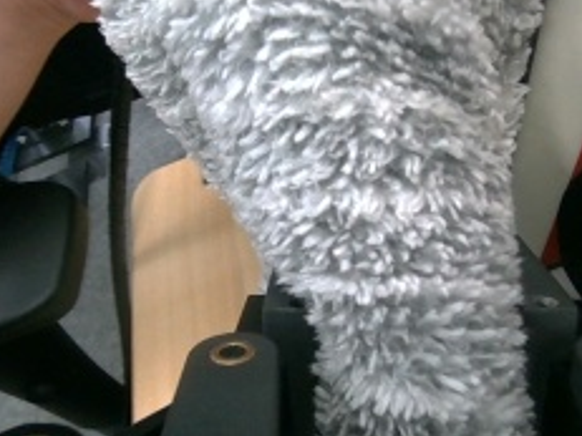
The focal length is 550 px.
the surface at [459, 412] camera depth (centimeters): 7
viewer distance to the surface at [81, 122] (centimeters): 156
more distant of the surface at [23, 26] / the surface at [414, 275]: surface at [23, 26]
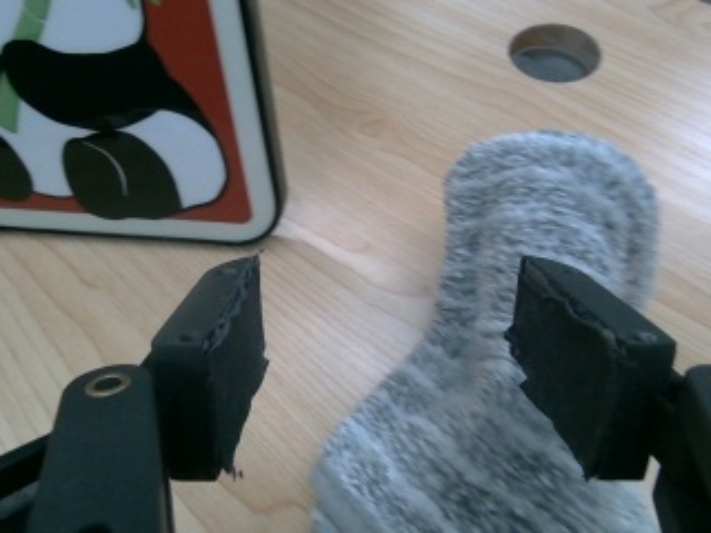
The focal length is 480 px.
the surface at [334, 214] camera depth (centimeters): 23
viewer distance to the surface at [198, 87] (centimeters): 17
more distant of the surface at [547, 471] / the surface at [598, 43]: surface at [598, 43]
